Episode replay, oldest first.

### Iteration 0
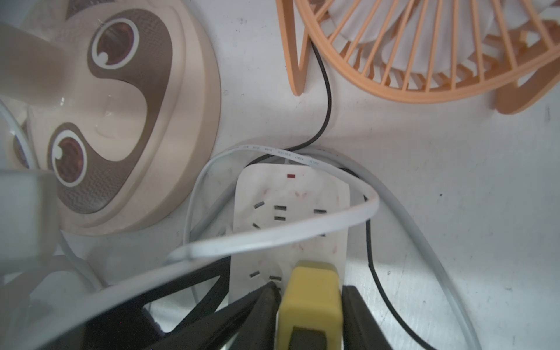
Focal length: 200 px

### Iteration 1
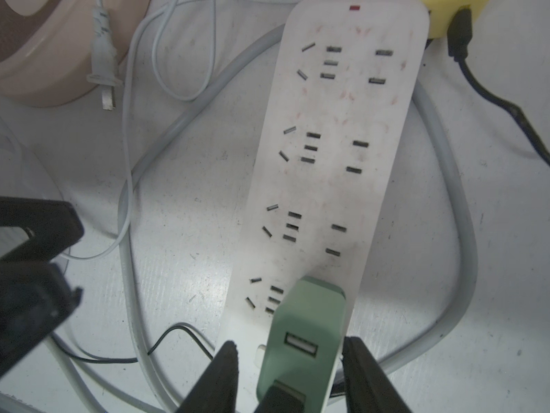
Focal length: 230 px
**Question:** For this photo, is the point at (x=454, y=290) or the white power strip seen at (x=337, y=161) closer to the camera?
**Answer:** The white power strip seen at (x=337, y=161).

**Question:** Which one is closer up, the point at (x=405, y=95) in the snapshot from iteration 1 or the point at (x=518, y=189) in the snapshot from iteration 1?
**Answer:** The point at (x=405, y=95) in the snapshot from iteration 1.

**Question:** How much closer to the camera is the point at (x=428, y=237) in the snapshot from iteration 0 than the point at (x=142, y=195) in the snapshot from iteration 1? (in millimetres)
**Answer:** 42 millimeters.

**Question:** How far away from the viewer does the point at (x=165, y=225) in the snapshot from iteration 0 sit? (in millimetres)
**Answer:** 179 millimeters.

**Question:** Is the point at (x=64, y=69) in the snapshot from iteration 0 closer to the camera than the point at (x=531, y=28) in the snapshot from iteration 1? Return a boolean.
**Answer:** False

